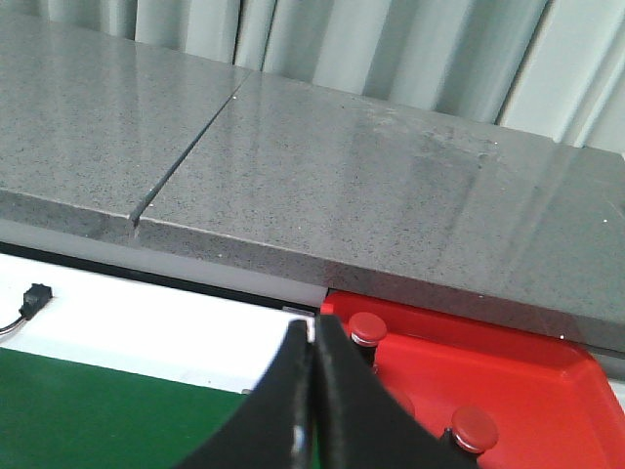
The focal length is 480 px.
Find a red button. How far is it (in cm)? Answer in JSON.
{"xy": [476, 432], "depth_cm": 39.2}
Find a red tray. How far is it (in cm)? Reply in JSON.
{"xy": [545, 391], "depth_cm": 55.3}
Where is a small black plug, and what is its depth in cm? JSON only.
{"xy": [37, 295], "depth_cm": 50.6}
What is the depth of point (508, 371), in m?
0.57
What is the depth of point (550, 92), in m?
1.03
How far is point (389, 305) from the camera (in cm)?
55.6
